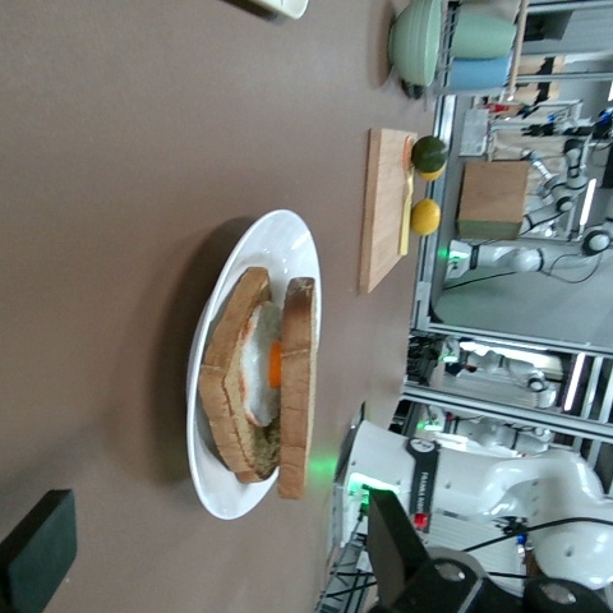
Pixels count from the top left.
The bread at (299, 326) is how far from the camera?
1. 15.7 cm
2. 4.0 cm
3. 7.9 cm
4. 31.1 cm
4.
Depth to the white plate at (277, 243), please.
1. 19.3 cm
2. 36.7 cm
2.
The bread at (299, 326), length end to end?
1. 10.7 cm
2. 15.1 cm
2.
